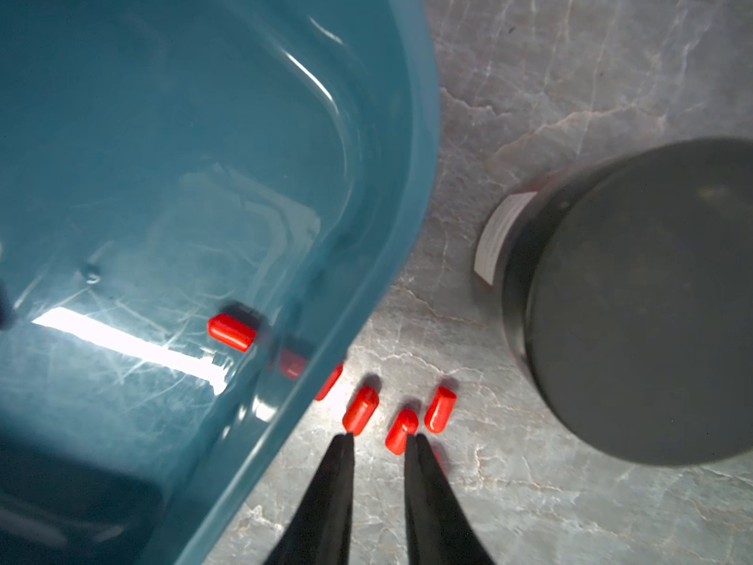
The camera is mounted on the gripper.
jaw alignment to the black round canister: 6.2cm to the right; 5.3cm up.
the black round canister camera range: 6.7cm.
